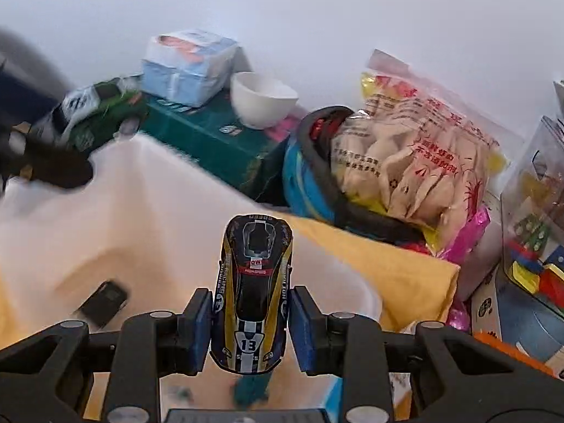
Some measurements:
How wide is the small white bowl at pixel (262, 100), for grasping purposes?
90 millimeters.
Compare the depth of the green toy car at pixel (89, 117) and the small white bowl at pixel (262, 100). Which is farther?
The small white bowl.
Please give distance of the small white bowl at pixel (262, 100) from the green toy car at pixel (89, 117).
427 millimeters.
